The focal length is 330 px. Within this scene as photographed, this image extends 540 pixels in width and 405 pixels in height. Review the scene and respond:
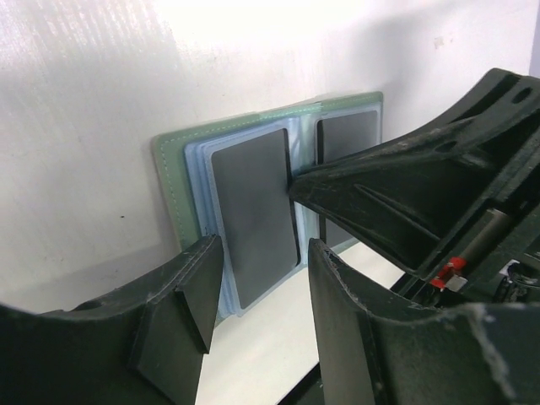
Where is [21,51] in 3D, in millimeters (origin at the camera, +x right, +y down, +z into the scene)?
(-80, -50, 107)

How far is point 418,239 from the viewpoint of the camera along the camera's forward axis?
0.546 feet

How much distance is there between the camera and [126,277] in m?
0.15

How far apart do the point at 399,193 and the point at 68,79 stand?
14.9 cm

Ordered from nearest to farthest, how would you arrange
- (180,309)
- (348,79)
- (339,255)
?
(180,309), (348,79), (339,255)

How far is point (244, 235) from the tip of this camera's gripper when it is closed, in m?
0.03

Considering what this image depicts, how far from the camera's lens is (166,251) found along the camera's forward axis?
0.16 meters

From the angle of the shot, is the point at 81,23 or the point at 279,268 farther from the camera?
the point at 279,268

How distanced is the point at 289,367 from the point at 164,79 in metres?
0.21

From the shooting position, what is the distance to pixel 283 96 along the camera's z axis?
0.588ft

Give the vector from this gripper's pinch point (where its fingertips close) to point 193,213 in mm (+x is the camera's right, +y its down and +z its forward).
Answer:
(-32, -13, 11)

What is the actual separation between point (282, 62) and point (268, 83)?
0.01m

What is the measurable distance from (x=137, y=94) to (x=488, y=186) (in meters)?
0.15

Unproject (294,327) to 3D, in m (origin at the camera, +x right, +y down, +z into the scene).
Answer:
(0.018, 0.086, 0.236)

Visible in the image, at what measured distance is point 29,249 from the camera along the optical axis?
0.398 ft

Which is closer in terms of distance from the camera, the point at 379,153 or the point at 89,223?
the point at 89,223

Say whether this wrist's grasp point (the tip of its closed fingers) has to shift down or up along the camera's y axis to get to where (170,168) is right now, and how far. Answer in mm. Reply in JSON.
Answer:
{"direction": "up", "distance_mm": 33}

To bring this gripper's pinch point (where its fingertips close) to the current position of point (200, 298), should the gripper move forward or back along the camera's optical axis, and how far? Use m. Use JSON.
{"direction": "back", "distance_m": 0.039}

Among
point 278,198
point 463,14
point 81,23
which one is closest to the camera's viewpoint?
point 81,23

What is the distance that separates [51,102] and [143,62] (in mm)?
37

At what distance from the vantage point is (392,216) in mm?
169

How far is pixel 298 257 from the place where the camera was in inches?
8.34

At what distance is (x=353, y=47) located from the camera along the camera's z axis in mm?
207

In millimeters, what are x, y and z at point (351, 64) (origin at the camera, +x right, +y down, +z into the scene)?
(52, -90, 209)

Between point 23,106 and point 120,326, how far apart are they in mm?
95

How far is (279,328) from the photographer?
8.89 inches
